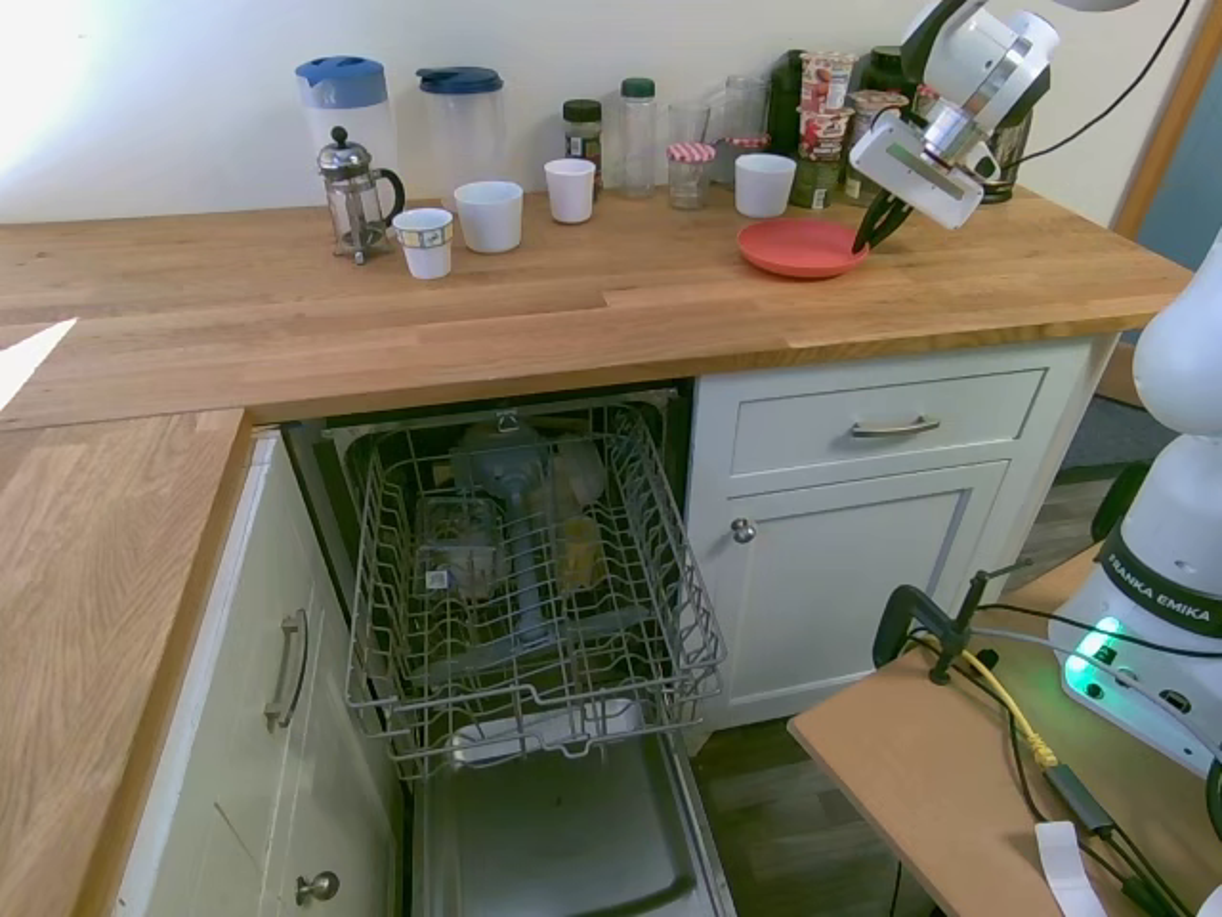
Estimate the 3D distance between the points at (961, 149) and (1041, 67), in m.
0.14
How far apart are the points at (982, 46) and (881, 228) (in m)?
0.27
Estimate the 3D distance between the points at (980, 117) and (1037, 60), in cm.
7.8
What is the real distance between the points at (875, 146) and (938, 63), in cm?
14.0
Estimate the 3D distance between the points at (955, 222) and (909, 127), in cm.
15.6
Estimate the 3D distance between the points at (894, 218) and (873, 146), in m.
0.12
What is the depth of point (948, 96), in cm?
91.7
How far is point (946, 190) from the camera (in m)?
1.05
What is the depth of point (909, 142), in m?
1.01
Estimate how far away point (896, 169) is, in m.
1.03
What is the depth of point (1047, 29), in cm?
90.2
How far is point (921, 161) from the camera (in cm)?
103.1
